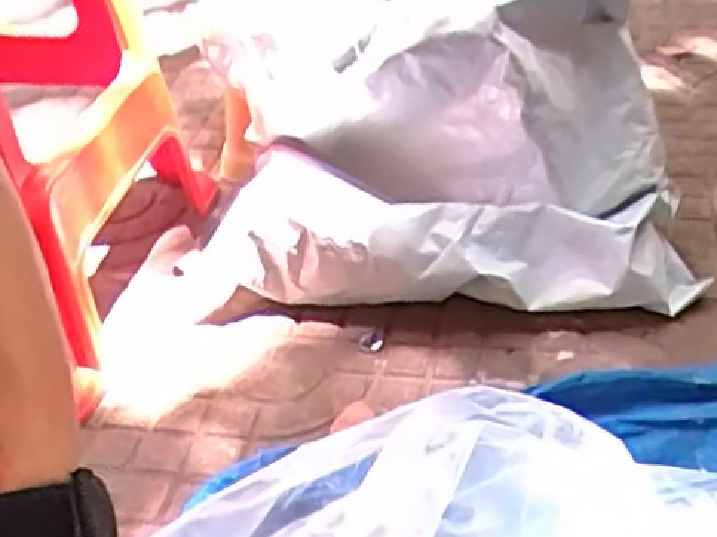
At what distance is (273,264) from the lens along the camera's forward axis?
2.535 ft

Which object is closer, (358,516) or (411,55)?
(358,516)

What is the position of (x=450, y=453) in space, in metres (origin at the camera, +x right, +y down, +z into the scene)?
(0.045, 0.091, 0.451)

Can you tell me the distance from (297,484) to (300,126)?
42.1 cm

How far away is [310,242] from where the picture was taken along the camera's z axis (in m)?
0.75

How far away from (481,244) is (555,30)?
19.6 centimetres

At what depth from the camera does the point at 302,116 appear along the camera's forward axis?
2.658ft

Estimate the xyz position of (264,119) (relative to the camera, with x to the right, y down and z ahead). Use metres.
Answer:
(-0.083, -0.133, 0.829)

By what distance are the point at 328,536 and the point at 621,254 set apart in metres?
0.41

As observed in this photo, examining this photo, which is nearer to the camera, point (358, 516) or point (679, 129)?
point (358, 516)

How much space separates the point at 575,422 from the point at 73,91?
24.27 inches

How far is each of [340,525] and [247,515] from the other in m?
0.05

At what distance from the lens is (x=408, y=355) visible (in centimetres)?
74.2

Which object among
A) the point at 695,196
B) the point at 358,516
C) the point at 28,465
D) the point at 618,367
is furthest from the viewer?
the point at 695,196

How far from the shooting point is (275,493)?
0.47 m

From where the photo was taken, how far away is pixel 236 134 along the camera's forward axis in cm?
93.0

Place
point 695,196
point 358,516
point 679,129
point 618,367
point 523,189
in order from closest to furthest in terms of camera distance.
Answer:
point 358,516 < point 618,367 < point 523,189 < point 695,196 < point 679,129

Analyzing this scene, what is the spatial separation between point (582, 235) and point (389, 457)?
13.80 inches

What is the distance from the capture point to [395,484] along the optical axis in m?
0.46

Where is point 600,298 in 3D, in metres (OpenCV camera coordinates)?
(0.197, 0.025, 0.745)

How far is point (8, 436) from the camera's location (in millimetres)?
230

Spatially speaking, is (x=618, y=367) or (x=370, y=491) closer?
(x=370, y=491)

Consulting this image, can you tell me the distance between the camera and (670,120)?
42.51 inches
